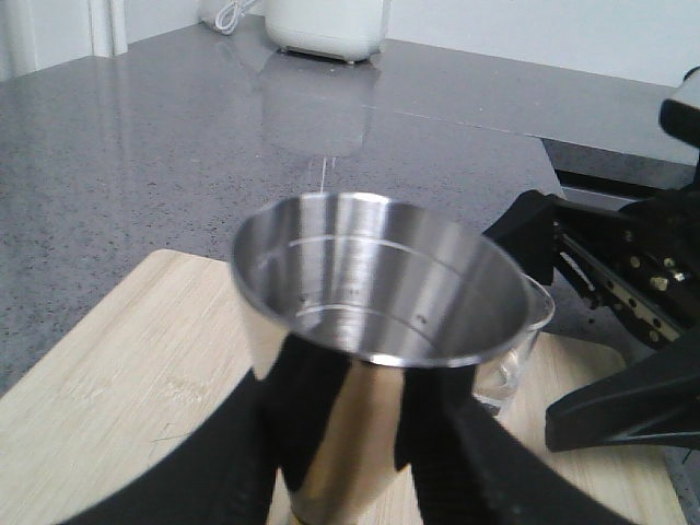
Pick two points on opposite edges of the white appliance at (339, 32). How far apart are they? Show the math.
Real size ≈ 20.2 cm
Edge pixels: (266, 32), (385, 32)
Size in the image = 385 - 266 = 119 px
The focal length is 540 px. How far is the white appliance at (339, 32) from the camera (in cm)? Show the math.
Depth = focal length * real size / size in the image = 540 * 20.2 / 119 = 91.7 cm
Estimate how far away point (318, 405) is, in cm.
7.4
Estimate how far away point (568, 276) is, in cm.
29.8
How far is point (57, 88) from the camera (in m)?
0.615
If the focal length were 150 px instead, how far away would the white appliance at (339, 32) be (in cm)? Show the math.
Depth = focal length * real size / size in the image = 150 * 20.2 / 119 = 25.5 cm
